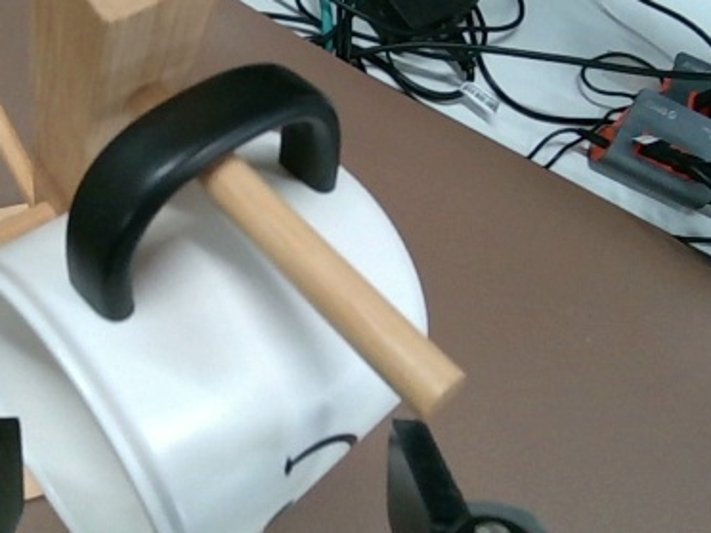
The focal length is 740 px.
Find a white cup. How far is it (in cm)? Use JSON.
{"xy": [178, 421], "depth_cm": 13.9}
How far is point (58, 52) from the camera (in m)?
0.142
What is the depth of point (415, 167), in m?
0.532
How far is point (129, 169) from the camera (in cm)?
12.9
